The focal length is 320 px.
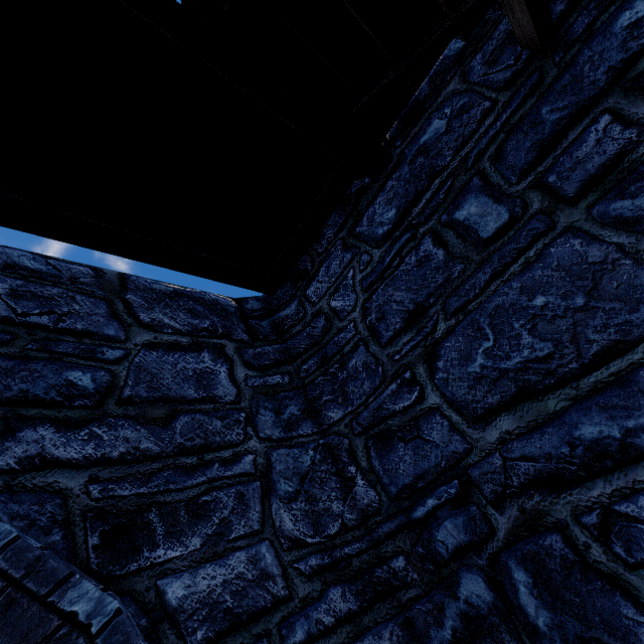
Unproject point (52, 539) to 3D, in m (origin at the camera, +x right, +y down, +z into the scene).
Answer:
(-1.14, 0.92, 1.37)

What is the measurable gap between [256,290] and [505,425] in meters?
2.42

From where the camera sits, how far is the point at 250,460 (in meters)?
2.19

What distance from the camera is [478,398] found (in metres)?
1.92

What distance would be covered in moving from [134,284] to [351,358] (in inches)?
76.7

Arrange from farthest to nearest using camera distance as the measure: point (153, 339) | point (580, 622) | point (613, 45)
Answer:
point (153, 339), point (613, 45), point (580, 622)

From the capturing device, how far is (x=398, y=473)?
7.26ft

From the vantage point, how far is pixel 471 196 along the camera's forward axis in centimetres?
215

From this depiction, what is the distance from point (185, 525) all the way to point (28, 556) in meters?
0.64

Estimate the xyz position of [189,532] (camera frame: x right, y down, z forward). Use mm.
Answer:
(-689, 1098, 1678)

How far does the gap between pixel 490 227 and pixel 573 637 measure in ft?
6.92

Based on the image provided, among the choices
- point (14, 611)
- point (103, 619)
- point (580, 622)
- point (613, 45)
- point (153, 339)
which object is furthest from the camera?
point (153, 339)

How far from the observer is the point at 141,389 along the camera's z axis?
2088 millimetres

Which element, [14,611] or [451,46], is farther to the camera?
[451,46]

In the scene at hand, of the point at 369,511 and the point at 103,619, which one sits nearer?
the point at 103,619

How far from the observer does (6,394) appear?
5.37 feet

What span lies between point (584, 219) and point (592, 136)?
0.46 metres

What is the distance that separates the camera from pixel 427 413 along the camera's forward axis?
7.00 ft

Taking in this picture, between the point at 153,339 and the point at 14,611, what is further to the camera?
the point at 153,339

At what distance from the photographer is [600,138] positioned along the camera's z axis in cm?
169

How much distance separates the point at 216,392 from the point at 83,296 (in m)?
1.19

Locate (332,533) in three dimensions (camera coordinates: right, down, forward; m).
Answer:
(0.07, 1.40, 2.12)

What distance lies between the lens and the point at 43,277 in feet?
7.43
